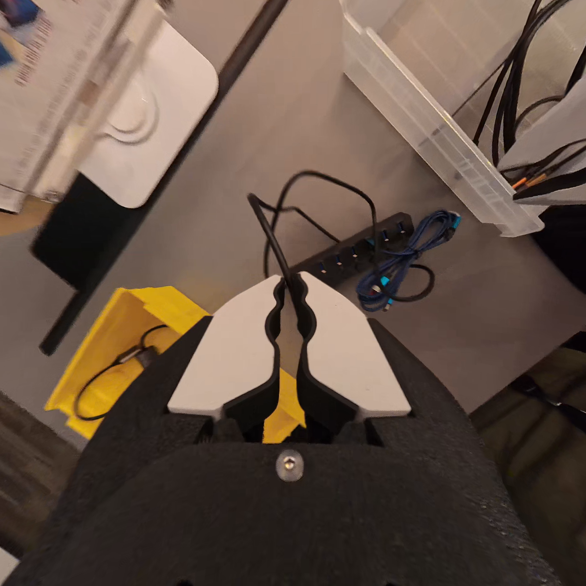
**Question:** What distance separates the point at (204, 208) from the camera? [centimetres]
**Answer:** Around 35.6 cm

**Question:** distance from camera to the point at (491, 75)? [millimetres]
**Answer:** Around 294 mm

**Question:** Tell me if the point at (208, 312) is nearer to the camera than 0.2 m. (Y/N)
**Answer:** N

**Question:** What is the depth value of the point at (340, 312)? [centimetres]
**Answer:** Around 9.8 cm

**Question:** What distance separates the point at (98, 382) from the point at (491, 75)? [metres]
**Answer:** Around 0.677 m

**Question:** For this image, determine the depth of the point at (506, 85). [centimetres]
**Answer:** Around 22.4 cm

